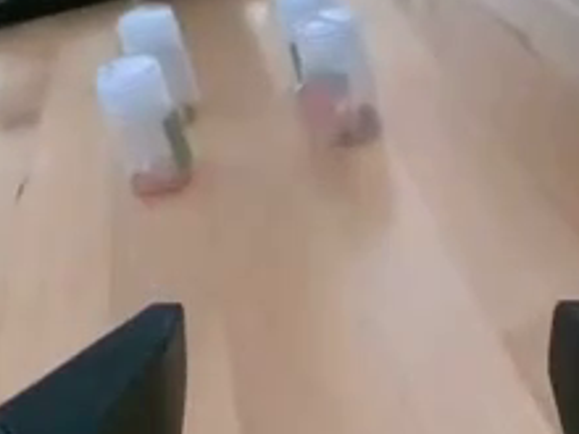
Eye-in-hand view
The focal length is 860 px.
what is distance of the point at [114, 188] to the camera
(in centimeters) 44.0 centimeters
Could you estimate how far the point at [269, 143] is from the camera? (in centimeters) 44.6 centimeters
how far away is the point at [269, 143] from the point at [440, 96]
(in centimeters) 9.4 centimeters
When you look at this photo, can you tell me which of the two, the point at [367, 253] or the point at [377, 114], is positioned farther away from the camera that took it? the point at [377, 114]
